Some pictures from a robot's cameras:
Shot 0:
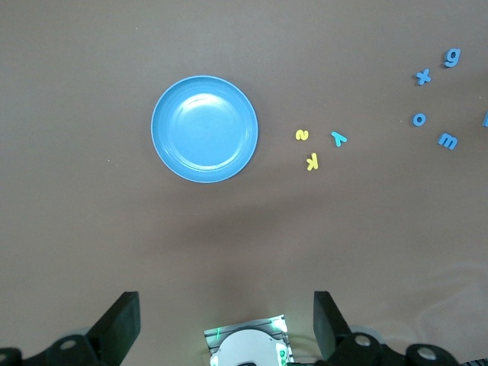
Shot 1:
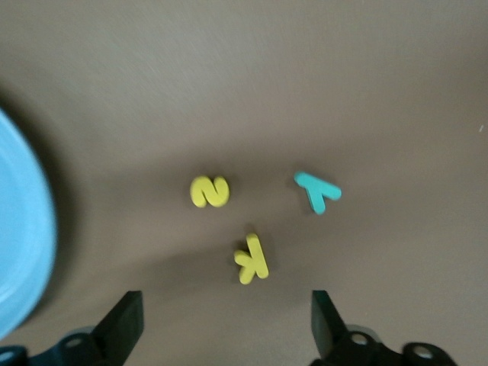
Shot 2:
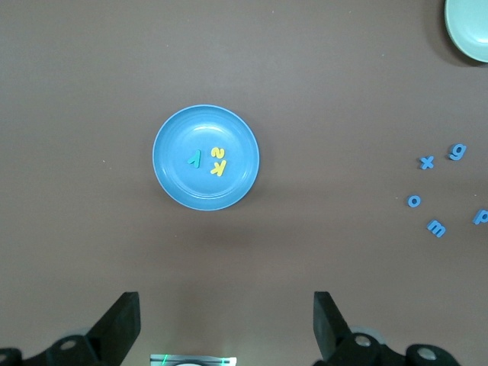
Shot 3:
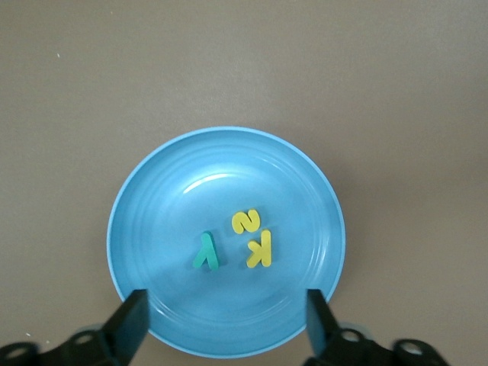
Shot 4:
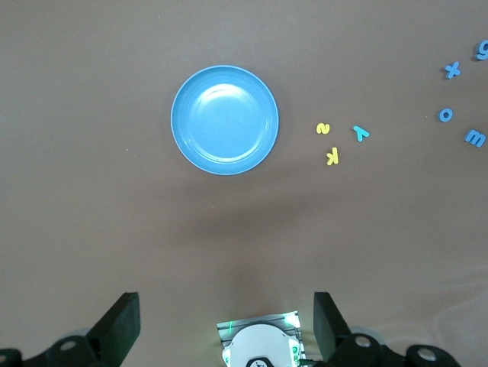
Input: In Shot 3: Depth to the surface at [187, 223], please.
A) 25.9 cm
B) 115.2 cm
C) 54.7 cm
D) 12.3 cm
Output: A
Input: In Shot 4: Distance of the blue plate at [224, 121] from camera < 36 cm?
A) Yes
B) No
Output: B
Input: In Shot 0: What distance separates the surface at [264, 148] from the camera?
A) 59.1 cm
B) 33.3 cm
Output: A
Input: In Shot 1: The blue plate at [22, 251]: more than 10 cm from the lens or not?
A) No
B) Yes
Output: B
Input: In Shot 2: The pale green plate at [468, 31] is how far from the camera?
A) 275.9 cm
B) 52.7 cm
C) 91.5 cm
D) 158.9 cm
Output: B
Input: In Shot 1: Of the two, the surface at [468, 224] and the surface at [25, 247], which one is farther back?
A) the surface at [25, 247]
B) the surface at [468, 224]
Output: B
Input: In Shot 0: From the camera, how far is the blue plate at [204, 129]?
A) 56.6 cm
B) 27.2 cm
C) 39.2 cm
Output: A
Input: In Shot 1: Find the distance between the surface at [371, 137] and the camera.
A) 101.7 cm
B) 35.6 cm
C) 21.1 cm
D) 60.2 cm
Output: C
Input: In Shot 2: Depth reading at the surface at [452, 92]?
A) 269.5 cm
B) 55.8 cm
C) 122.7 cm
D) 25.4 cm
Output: B
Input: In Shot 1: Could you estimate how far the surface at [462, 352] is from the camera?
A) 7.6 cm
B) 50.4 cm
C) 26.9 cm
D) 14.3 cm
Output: C
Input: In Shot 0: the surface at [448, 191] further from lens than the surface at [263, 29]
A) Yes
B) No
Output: A
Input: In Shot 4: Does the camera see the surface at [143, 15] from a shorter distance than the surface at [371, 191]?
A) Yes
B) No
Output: A
